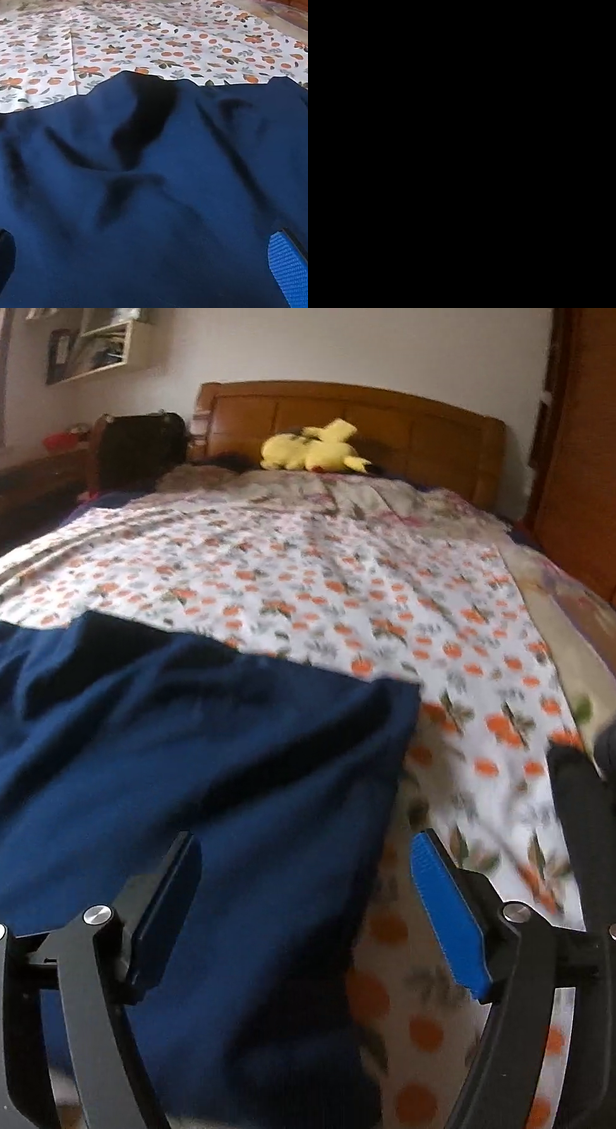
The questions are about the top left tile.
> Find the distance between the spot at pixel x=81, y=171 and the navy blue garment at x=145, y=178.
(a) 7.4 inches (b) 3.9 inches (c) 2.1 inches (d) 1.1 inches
(c)
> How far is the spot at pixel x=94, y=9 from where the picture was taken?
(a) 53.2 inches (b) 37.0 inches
(b)
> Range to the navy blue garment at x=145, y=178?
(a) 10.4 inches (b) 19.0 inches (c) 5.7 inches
(a)
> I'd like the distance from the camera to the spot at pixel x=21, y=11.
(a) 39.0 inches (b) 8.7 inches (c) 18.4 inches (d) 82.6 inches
(a)
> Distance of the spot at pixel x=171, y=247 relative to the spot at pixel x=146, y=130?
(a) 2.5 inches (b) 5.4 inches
(b)
